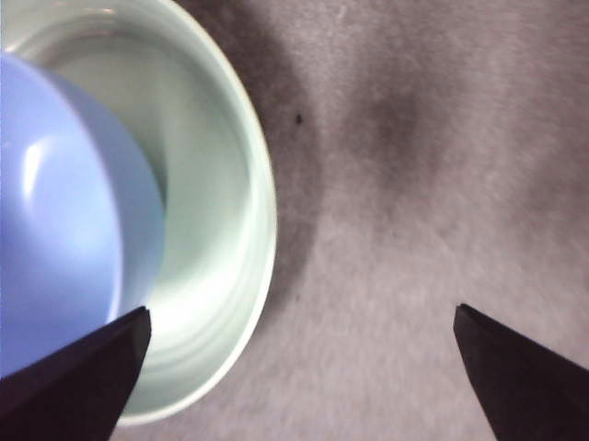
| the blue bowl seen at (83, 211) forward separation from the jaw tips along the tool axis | 0.088 metres |
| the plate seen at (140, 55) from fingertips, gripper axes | 0.074 metres left, 0.073 metres up, 0.100 metres forward |
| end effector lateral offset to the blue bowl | 0.108 metres left |
